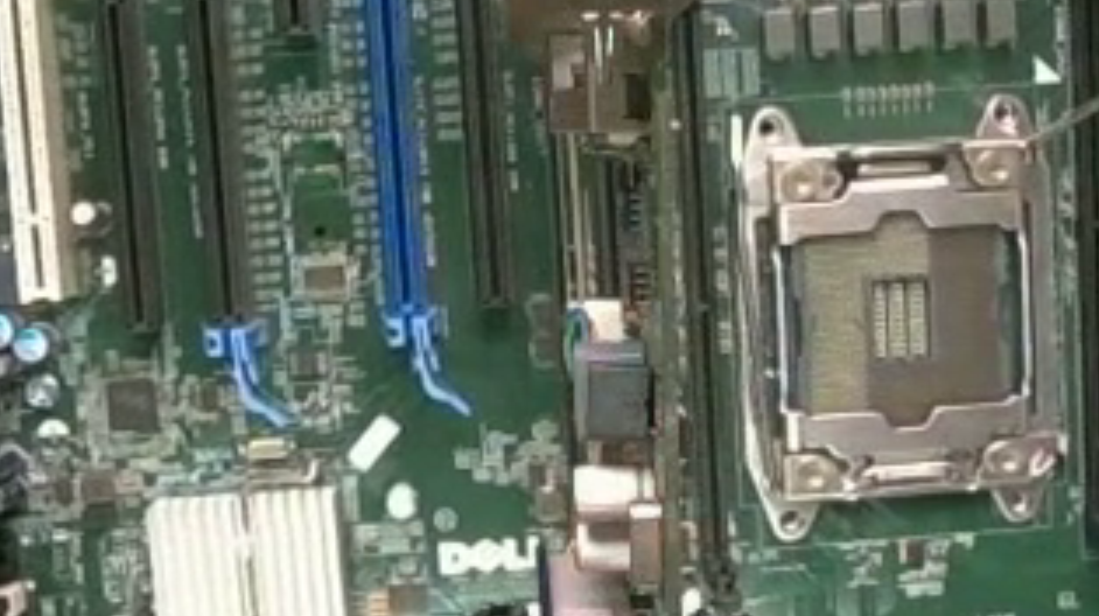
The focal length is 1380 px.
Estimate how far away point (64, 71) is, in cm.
31.5
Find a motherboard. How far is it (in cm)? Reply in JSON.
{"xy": [372, 295], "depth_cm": 32.3}
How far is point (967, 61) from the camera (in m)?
0.323
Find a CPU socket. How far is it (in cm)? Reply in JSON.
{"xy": [894, 288], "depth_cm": 32.5}
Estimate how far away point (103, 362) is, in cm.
32.2
